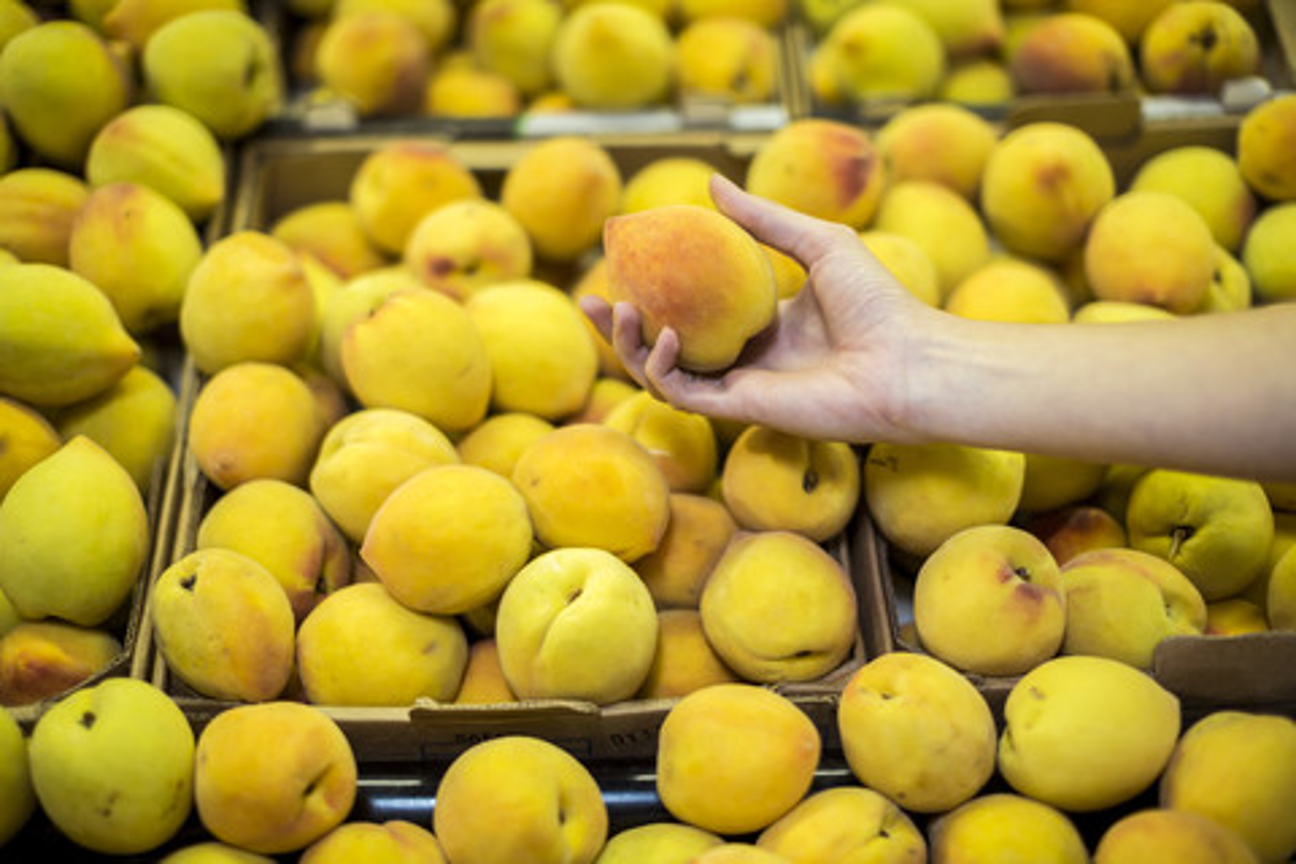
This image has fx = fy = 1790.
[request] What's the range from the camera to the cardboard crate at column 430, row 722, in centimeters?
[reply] Roughly 76.3 centimeters from the viewpoint.
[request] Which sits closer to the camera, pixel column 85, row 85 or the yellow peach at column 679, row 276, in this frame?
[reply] Pretty sure it's the yellow peach at column 679, row 276.
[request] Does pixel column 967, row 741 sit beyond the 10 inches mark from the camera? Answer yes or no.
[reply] yes
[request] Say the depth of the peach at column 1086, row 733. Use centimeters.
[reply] The depth is 72.4 centimeters.
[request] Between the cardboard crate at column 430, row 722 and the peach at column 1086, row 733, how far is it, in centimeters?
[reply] Around 27.3 centimeters, point to point.
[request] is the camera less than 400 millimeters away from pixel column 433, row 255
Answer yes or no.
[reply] no
